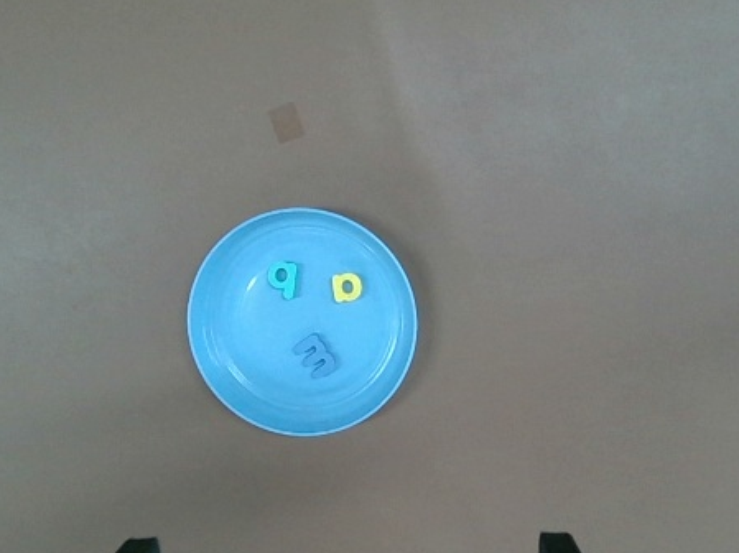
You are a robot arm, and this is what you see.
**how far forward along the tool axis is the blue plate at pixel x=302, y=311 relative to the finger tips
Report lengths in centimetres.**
Approx. 41 cm.

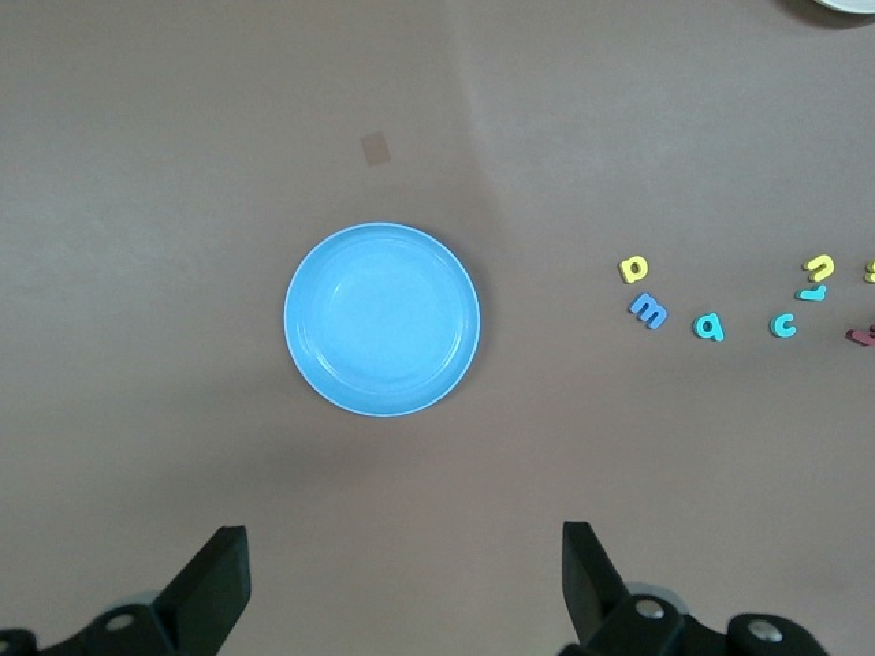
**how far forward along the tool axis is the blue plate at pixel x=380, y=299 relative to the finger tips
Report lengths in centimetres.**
Approx. 39 cm.

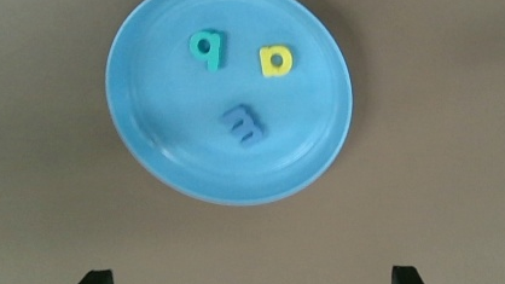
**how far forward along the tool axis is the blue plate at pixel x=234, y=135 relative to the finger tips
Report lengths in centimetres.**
Approx. 24 cm.

